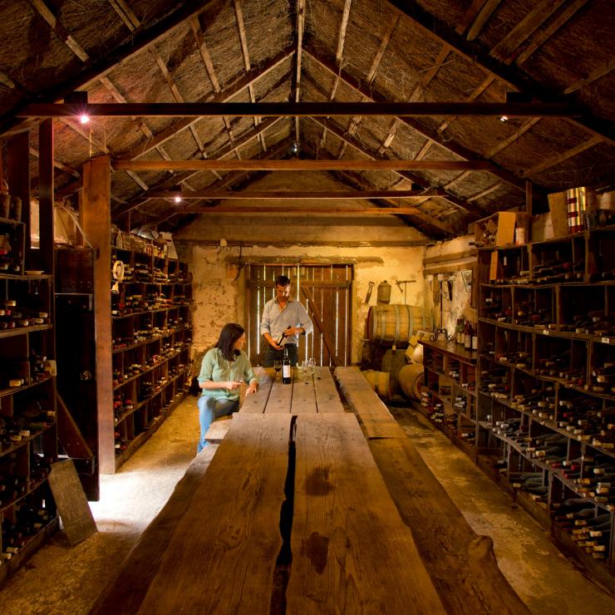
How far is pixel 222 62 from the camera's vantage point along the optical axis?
5.39m

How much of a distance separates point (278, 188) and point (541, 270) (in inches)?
259

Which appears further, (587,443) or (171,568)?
(587,443)

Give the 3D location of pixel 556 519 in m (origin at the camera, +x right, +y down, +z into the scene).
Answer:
(1.99, 1.70, 4.04)

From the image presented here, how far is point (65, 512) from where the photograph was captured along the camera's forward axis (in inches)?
154

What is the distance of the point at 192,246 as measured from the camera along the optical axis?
10.2 meters

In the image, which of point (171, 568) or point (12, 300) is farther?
point (12, 300)

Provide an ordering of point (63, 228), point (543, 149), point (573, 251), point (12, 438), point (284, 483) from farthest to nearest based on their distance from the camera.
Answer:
1. point (63, 228)
2. point (543, 149)
3. point (573, 251)
4. point (12, 438)
5. point (284, 483)

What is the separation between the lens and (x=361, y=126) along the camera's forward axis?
279 inches

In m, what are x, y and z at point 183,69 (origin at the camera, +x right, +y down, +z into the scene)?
(-1.25, -2.40, 5.08)

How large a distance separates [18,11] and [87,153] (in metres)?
2.46

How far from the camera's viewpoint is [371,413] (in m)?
3.67

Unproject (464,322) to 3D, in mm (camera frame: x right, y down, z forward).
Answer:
(2545, 250, 8188)

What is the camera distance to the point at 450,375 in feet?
22.1

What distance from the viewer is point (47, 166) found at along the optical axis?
4246 millimetres

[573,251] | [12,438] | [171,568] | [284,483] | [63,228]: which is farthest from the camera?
[63,228]

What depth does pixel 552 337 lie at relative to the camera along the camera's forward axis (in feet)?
15.5

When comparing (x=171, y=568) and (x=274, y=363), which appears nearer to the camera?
(x=171, y=568)

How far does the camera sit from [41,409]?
13.0 feet

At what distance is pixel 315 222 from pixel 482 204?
12.2 feet

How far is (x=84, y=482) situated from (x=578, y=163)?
5.69 metres

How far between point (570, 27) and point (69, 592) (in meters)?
5.15

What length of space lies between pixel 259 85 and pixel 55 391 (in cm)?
464
